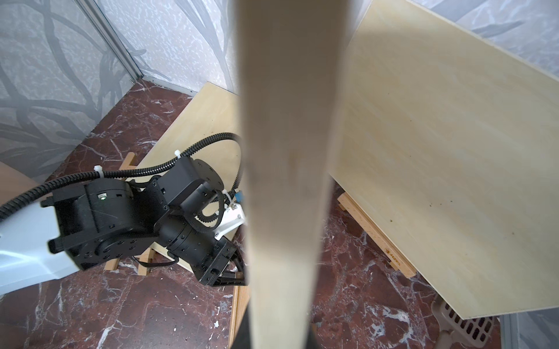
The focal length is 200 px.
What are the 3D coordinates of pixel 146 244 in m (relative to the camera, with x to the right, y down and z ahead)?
(-0.154, 0.078, 0.237)

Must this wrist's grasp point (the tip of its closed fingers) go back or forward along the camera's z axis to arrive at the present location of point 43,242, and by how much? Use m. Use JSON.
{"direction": "forward", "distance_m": 0.076}

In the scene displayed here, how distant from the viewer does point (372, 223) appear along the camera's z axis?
0.417 m

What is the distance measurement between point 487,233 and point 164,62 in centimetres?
85.5

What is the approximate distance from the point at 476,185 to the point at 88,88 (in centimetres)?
97.6

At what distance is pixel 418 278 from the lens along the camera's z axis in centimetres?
42.1

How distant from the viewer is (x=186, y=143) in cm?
53.8

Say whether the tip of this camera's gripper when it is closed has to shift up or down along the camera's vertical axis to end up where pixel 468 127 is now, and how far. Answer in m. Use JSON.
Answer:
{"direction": "up", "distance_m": 0.115}

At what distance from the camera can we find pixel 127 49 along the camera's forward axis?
64.8 centimetres

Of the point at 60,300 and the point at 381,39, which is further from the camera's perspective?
the point at 60,300

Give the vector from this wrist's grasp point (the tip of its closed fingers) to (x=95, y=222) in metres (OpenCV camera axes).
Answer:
(-0.179, -0.007, 0.102)

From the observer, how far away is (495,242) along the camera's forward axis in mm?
288

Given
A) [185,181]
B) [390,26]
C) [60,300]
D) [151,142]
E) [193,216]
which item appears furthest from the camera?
[151,142]

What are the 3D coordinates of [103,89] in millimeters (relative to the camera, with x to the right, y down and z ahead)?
(-566, -269, 653)

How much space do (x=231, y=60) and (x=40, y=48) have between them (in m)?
0.481

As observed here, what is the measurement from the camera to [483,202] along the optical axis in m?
0.285

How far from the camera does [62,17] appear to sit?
513mm

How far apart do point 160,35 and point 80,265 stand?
1.908 feet

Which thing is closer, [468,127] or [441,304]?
[468,127]

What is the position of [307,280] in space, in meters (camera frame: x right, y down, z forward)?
(0.013, 0.038, 0.077)

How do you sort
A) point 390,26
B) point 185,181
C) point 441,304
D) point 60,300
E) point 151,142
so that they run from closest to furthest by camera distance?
1. point 185,181
2. point 390,26
3. point 441,304
4. point 60,300
5. point 151,142

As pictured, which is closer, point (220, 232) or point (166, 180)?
point (166, 180)

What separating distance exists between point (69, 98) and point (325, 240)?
2.684 ft

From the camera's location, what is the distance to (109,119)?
2.035ft

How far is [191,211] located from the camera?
263 mm

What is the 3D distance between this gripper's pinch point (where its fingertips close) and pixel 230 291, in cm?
38.1

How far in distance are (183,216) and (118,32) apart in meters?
0.667
